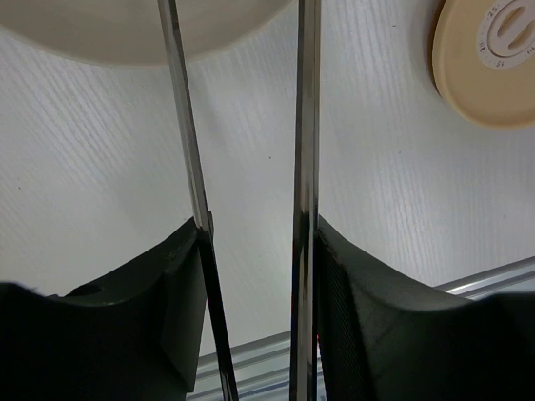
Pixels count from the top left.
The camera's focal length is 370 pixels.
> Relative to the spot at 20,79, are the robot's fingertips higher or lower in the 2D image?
The robot's fingertips are lower in the 2D image.
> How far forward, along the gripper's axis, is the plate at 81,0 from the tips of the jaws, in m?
0.09m ahead.
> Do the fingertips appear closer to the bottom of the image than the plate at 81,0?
Yes.
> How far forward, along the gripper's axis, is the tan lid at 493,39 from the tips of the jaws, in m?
0.10m ahead.
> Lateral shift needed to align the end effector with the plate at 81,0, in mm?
Just about 82mm to the left.
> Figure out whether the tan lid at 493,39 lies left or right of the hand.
Easy: right.
